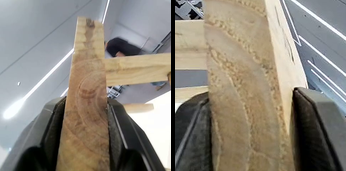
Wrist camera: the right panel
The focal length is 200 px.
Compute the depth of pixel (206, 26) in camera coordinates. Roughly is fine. 9 cm
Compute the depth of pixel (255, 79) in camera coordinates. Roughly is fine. 7 cm
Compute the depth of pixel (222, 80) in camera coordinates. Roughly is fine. 8 cm
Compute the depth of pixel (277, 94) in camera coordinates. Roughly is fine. 7 cm
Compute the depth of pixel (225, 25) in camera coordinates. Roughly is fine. 9 cm
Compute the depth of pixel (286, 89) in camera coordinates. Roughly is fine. 8 cm
